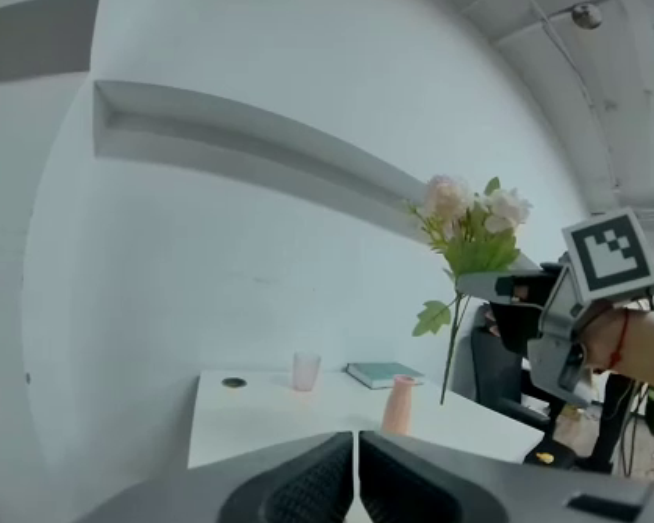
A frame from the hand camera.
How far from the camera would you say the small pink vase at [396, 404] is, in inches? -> Somewhere near 15.1 inches.
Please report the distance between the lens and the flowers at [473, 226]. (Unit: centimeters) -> 24.1 centimeters or so.
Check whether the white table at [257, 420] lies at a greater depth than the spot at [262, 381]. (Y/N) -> N
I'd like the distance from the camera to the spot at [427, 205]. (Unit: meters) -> About 0.257 meters from the camera.
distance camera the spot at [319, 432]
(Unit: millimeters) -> Somewhere near 366 millimeters.
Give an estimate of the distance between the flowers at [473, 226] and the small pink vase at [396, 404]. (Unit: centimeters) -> I get 34.9 centimeters.
